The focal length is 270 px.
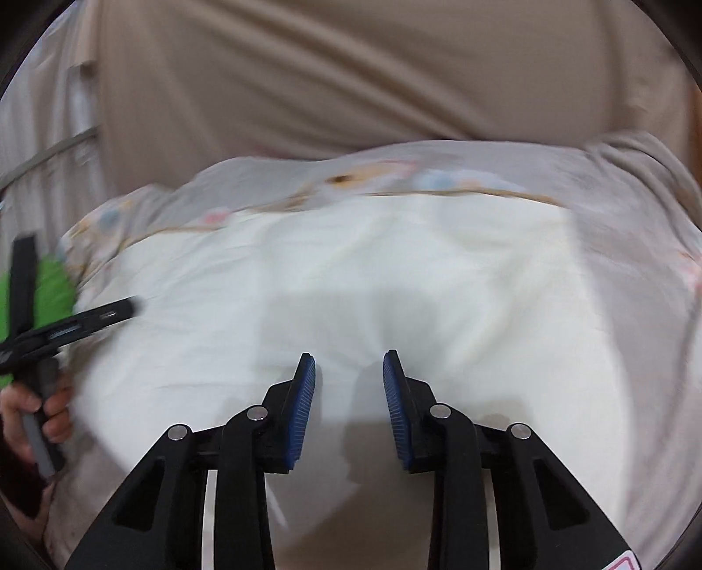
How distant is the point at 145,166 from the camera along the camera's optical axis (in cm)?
55.0

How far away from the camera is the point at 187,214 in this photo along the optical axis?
49.0cm

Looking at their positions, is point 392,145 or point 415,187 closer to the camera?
point 415,187

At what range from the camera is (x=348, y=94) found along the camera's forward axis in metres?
0.412

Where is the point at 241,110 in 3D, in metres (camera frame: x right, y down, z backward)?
(-0.238, -0.402, -0.460)

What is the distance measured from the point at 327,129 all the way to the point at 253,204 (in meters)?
0.217

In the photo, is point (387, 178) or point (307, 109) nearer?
point (387, 178)

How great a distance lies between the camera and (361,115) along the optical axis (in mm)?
445

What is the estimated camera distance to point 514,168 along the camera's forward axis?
0.352 meters

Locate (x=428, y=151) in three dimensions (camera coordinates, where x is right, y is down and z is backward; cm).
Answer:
(13.8, -25.4, -42.2)

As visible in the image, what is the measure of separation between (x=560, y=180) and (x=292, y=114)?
20.31 inches

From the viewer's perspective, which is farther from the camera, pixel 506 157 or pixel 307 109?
pixel 307 109

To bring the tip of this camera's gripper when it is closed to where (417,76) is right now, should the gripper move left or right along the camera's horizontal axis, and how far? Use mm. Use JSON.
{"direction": "right", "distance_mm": 118}

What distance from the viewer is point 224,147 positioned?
54.1 centimetres

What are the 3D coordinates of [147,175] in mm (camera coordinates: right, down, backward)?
(-596, -349, -572)

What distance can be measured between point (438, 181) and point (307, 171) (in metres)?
0.289

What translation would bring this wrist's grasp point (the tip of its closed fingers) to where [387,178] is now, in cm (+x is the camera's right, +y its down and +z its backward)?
(5.4, -21.2, -25.4)

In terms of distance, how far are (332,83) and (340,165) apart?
172 mm

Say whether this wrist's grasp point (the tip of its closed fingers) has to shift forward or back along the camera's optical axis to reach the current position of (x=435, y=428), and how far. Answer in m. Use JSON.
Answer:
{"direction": "back", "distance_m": 0.059}

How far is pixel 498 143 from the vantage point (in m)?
0.412

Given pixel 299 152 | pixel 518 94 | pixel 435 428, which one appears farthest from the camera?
pixel 299 152

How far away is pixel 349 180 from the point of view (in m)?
0.404

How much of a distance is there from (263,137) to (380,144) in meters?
0.260

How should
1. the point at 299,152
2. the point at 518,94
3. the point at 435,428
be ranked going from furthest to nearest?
the point at 299,152 → the point at 518,94 → the point at 435,428

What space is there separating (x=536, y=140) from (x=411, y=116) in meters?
0.268

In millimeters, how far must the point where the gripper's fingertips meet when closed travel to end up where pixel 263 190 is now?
480

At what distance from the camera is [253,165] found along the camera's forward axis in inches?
21.01
